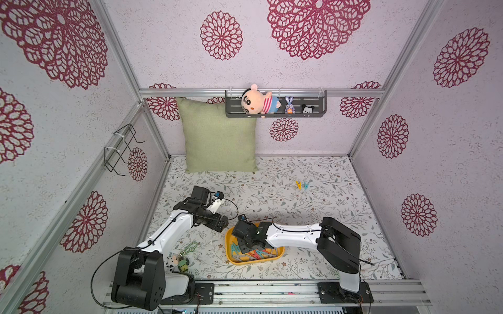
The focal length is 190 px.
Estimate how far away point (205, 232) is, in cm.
91.9
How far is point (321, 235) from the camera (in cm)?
49.7
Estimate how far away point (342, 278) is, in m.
0.600
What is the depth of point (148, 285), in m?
0.414
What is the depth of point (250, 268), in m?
0.820
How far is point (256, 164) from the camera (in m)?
1.202
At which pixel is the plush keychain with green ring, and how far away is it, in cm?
(178, 259), 82.4 cm
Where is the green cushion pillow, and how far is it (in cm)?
(233, 139), 100.1 cm
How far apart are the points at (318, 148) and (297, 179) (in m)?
0.295
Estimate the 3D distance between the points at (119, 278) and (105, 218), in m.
0.449
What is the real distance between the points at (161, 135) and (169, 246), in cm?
84.4
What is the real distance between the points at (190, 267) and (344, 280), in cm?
59.1
